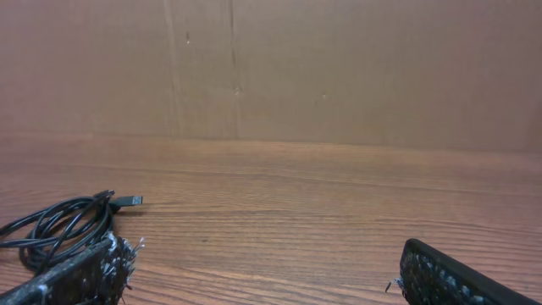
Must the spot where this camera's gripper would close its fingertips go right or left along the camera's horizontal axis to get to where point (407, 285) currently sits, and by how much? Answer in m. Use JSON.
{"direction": "right", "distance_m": 0.047}

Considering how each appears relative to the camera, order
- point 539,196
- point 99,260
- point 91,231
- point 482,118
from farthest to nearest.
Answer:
point 482,118 > point 539,196 > point 91,231 > point 99,260

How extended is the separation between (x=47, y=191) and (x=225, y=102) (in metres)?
0.371

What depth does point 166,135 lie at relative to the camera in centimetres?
68.3

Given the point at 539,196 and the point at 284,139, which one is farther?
the point at 284,139

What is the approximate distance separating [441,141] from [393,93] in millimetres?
153

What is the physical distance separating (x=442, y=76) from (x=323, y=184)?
1.074 feet

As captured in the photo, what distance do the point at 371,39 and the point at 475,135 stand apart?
30.2 cm

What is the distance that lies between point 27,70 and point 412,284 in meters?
0.896

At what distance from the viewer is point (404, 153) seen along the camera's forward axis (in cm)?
57.2

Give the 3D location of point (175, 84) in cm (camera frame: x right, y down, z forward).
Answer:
(-21.2, -15.3, 62.5)

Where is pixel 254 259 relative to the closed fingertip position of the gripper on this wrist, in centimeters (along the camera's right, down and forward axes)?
(-1.6, 9.4, 23.1)

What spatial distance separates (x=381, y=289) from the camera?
28.7cm

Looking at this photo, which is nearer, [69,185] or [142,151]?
[69,185]

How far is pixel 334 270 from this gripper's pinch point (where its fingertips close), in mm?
249

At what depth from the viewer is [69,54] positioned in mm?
635

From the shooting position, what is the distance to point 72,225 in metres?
0.344

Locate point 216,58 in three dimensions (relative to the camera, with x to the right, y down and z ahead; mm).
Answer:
(-112, -198, 589)

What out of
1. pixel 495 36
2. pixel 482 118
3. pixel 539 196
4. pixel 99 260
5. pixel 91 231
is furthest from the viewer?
pixel 482 118

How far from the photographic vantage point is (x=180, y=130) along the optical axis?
67.2 centimetres

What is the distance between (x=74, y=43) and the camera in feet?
2.042

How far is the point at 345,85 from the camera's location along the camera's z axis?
0.572 meters

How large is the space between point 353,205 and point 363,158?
167 millimetres

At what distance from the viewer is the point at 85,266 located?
0.072 meters

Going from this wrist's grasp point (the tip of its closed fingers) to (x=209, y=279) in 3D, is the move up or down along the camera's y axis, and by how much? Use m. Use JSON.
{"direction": "down", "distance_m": 0.106}

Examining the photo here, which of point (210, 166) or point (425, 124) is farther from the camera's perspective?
point (425, 124)

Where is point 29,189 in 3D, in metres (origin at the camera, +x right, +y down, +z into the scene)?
(-0.415, 0.066, 0.472)
